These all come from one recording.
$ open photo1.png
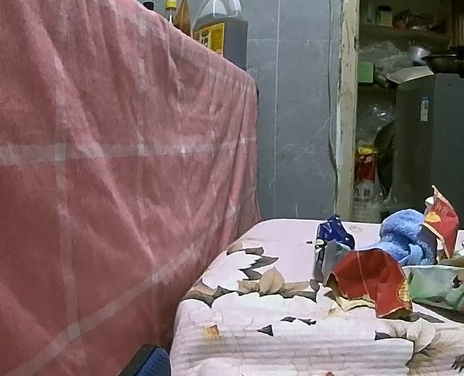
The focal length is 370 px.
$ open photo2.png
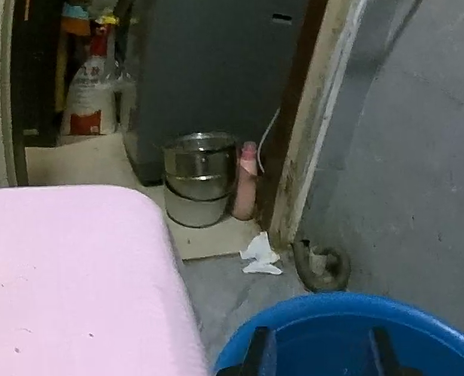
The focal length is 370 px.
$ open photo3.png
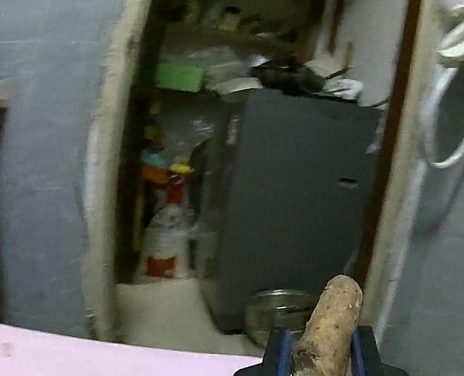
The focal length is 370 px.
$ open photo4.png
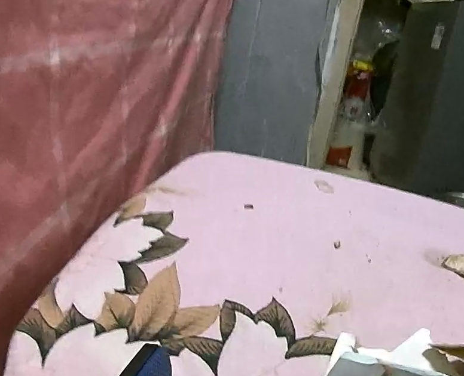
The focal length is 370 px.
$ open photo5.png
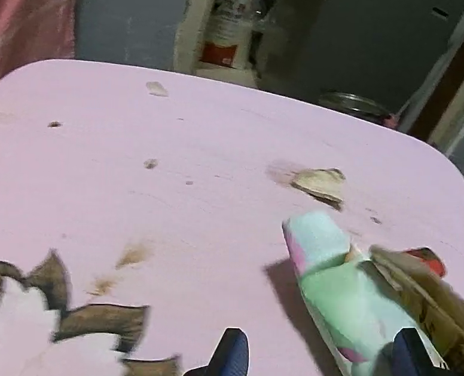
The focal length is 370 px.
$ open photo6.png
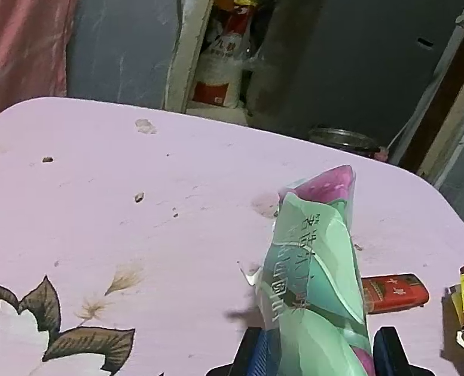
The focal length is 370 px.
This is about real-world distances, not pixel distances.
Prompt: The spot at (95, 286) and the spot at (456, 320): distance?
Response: Approximately 0.207m

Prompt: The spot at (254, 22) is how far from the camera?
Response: Approximately 1.596m

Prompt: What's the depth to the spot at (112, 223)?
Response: Approximately 0.201m

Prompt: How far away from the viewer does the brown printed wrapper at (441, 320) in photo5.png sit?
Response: Approximately 0.109m

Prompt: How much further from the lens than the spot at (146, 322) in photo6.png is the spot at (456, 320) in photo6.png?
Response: Approximately 0.034m

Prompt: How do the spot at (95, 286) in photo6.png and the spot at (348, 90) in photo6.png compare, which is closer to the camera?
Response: The spot at (95, 286) in photo6.png

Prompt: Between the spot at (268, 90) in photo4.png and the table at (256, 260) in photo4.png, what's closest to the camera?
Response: The table at (256, 260) in photo4.png

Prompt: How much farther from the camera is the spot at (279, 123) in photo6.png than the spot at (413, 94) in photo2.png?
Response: 0.520m

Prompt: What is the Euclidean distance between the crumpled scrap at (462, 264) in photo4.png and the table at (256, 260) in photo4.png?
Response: Approximately 0.173m

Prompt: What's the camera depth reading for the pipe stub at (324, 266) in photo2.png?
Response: Approximately 0.932m

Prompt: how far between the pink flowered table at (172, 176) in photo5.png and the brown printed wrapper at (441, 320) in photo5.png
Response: Approximately 0.159m

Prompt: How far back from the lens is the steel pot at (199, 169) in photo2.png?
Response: Approximately 0.981m

